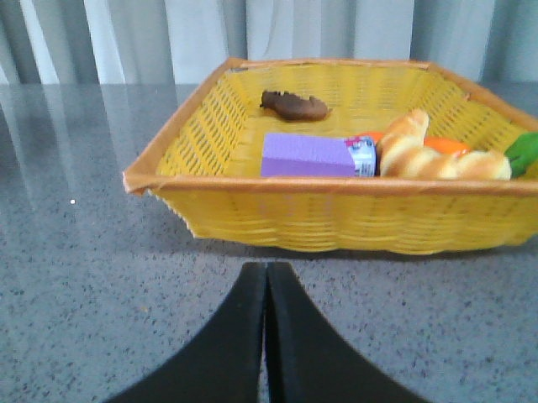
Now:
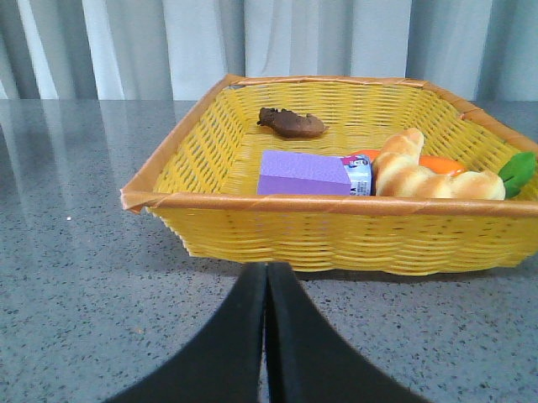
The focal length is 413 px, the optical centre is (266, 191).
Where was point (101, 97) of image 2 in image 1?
[102, 82]
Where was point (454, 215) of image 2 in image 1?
[460, 192]
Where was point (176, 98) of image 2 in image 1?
[177, 82]
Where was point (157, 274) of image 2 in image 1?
[162, 255]
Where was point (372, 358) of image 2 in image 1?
[377, 333]
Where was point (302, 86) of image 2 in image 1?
[304, 68]
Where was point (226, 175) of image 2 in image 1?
[229, 157]
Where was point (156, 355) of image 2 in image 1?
[162, 333]
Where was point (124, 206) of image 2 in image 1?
[127, 189]
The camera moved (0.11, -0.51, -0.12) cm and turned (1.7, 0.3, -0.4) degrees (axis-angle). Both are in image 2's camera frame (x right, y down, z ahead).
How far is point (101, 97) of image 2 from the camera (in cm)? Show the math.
Match in image 1: (102, 82)
Lens distortion: small
Without the rotation = (102, 82) rotated by (-1.7, -0.3, 0.4) degrees = (101, 94)
Disparity in y = 94 - 97 = -3 px, too small to triangulate
Depth by eye ≈ 74.7 cm
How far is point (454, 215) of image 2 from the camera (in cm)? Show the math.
Match in image 1: (460, 192)
Lens distortion: small
Without the rotation = (460, 192) rotated by (-1.7, -0.3, 0.4) degrees = (457, 206)
Disparity in y = 206 - 215 = -9 px, too small to triangulate
Depth by eye ≈ 23.4 cm
